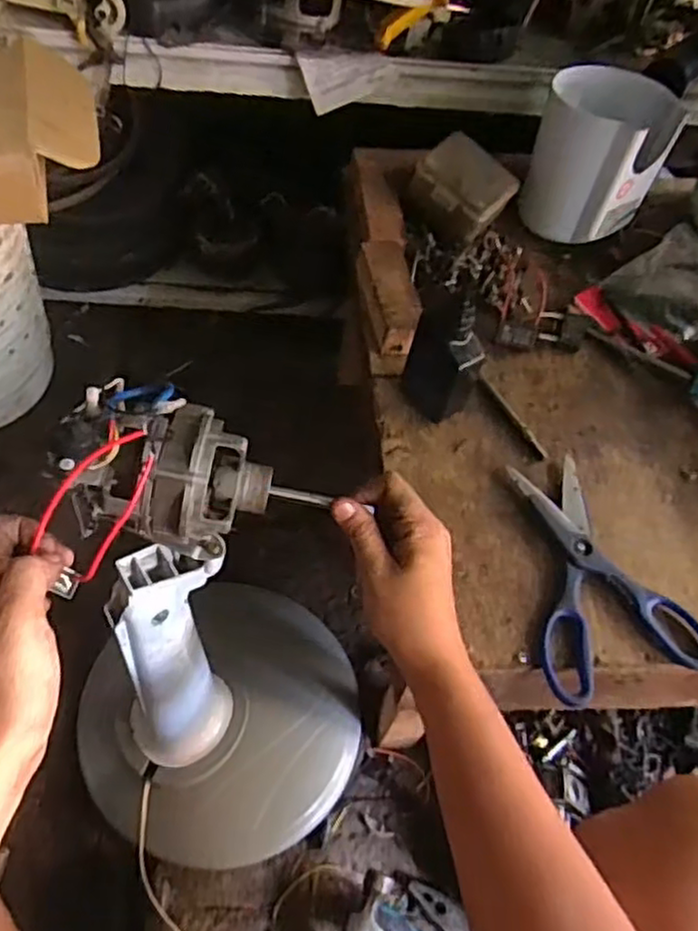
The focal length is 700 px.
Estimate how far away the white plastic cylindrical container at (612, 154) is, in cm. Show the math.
Edge pixels: (627, 69), (578, 245)
Actual span ~ 18.5 cm
Span in pixels = sqrt((627 - 578)**2 + (245 - 69)**2) = 183 px
Distance from the camera = focal length * actual span / span in pixels = 700 * 18.5 / 183 = 70.8 cm
